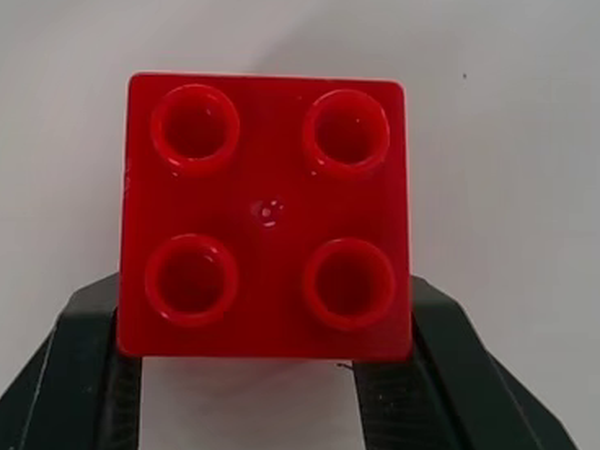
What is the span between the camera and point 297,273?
0.238 feet

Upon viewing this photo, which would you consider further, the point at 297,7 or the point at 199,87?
the point at 297,7

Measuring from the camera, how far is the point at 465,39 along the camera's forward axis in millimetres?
127

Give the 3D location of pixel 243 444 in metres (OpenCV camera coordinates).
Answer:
(-0.008, 0.030, 0.088)

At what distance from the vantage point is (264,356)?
0.070 m

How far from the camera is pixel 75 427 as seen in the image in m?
0.060

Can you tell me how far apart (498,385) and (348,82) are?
37 mm

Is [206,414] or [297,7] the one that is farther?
[297,7]

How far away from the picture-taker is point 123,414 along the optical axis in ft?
0.234

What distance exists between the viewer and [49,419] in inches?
2.38

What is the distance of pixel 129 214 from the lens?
0.071 metres

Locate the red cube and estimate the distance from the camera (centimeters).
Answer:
[264, 214], 7.3 centimeters

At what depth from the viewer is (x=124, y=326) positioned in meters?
0.070

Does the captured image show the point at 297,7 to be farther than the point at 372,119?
Yes

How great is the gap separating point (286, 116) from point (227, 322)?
25 mm

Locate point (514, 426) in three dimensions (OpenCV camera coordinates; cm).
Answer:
(2.1, 2.0, 6.6)

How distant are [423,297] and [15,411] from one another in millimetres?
50
